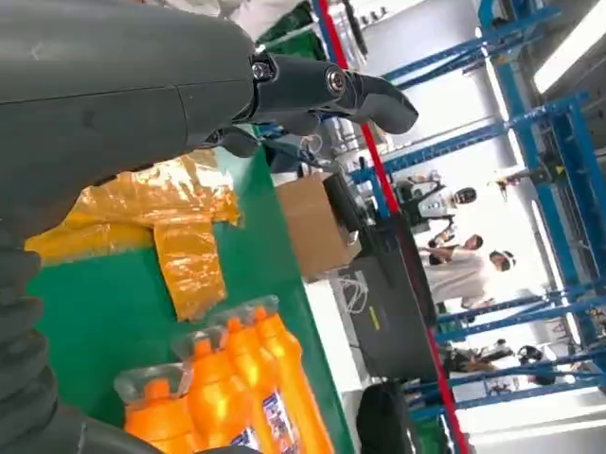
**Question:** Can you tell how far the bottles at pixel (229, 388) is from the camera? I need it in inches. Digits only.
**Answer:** 16.8

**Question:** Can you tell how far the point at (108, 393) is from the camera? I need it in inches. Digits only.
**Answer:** 14.1

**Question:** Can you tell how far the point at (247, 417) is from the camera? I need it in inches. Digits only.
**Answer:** 17.2

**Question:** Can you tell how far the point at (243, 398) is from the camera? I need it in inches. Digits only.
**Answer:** 17.2

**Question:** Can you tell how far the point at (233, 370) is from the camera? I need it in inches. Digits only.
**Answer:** 18.0

